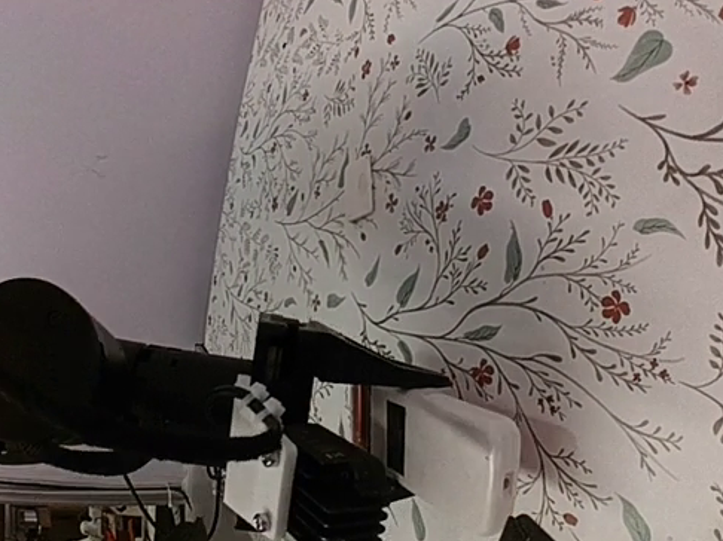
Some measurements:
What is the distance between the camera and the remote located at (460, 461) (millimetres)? 204 mm.
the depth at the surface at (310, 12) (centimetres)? 54.4 cm.
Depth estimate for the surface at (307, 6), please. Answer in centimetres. 55.7 cm.
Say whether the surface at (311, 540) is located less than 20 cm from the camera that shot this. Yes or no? Yes.
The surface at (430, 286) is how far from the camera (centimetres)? 31.5 cm.
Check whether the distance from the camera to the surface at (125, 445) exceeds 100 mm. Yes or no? Yes.
